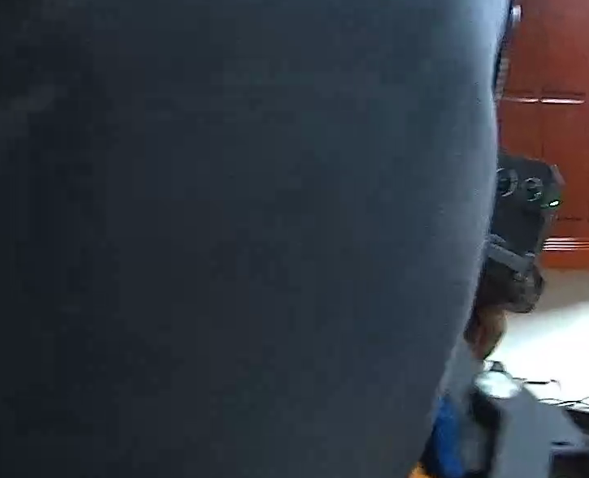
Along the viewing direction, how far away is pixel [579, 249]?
134.7 cm.
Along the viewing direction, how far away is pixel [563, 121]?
124.1 cm.
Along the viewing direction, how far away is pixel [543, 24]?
118.6 cm.
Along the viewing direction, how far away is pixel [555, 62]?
120.4 cm.
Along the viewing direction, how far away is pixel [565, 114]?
123.5 cm.
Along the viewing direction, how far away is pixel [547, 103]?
123.7 cm.
